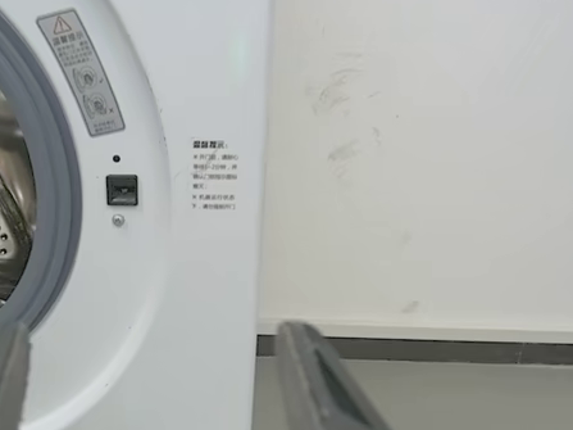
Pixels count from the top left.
depth to pixel (69, 170) - 0.44 metres
pixel (24, 36) camera distance - 0.41 metres
distance pixel (431, 141) to pixel (9, 220) - 0.64 metres
z offset pixel (431, 141) from pixel (140, 135) - 0.63 metres
nearest pick (pixel (368, 148), pixel (9, 220)) - pixel (9, 220)
pixel (140, 135) to pixel (24, 36) dist - 0.10 metres
